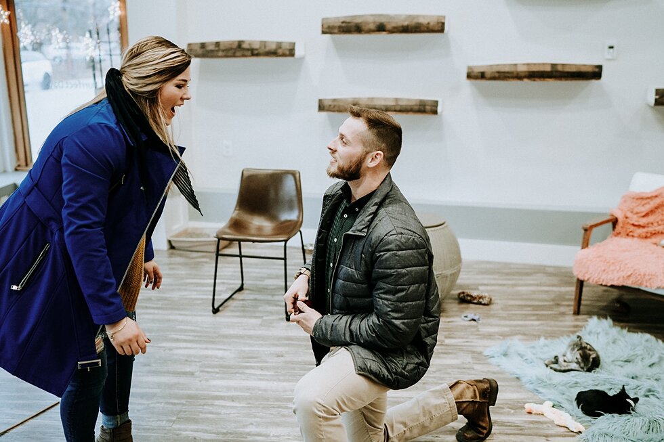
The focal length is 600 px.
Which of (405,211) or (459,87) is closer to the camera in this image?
(405,211)

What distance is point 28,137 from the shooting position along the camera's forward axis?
16.6 feet

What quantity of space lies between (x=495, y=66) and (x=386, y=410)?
2921mm

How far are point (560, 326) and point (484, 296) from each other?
1.59 ft

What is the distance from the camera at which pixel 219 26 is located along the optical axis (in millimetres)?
4836

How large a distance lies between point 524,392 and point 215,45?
3.40 meters

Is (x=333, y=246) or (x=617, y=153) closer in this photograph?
(x=333, y=246)

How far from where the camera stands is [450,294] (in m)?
3.88

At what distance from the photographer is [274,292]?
3.89m

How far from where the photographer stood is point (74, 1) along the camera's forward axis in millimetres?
4820

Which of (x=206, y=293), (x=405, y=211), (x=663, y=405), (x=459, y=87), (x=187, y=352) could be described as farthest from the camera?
(x=459, y=87)

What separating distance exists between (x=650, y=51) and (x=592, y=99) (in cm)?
48

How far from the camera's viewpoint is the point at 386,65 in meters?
4.62

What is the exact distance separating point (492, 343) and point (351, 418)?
4.60 feet

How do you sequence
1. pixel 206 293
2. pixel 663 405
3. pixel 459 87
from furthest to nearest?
pixel 459 87
pixel 206 293
pixel 663 405

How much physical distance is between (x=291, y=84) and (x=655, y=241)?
9.29ft

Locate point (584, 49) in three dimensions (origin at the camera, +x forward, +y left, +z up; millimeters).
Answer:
(4297, -1799, 1222)

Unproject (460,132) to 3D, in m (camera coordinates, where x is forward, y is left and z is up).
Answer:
(4.60, -0.98, 0.68)

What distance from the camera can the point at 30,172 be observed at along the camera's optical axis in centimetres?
162

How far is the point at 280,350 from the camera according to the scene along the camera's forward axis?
10.1ft

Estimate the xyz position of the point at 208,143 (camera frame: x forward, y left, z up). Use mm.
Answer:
(5051, 1036, 653)

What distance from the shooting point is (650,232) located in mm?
3678

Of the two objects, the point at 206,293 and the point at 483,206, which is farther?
the point at 483,206
